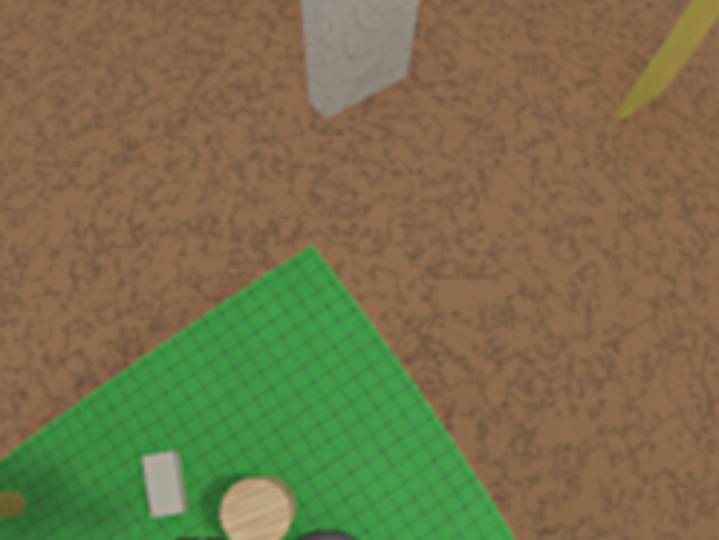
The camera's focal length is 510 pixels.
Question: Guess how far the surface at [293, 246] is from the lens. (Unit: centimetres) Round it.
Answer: Close to 149 centimetres.

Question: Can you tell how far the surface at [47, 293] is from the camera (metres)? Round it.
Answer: The depth is 1.39 metres.

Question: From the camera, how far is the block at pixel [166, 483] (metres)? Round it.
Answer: Somewhere near 0.40 metres.

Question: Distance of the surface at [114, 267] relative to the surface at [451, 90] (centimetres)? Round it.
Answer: About 128 centimetres.

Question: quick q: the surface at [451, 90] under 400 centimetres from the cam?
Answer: Yep.

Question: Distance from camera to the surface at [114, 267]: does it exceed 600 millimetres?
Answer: Yep.

